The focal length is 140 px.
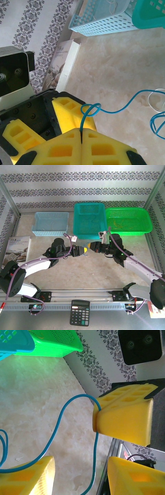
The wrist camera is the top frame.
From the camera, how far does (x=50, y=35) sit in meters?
0.725

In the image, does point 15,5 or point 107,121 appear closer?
point 107,121

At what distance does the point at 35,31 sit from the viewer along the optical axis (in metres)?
0.685

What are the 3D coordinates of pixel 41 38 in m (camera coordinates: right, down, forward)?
(-0.209, -0.225, 0.703)

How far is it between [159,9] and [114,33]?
0.197 metres

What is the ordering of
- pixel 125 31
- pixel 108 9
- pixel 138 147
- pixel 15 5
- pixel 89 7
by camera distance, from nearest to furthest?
1. pixel 138 147
2. pixel 125 31
3. pixel 108 9
4. pixel 89 7
5. pixel 15 5

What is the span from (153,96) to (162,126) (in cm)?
5.9

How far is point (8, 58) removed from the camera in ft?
0.426

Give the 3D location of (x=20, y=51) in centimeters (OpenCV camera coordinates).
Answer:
(-6.2, -3.1, 13.8)

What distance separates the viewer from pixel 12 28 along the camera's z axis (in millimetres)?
632

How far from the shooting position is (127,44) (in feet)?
1.210

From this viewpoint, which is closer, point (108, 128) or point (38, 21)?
point (108, 128)

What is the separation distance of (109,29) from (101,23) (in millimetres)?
38

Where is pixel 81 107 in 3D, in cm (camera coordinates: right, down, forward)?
(-0.1, 2.7, 14.8)

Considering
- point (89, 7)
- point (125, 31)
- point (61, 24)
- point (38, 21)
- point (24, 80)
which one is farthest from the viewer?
point (61, 24)

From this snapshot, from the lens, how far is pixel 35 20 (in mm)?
675

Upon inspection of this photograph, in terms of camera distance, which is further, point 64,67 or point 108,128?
point 64,67

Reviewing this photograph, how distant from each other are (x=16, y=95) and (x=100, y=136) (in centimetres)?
12.0

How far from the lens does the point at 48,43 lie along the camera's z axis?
0.726 metres

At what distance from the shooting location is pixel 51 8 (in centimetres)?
70.1

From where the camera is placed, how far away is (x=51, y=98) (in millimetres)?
163

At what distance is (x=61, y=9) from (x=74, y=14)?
9.93 inches

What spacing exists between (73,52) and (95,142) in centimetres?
52.8
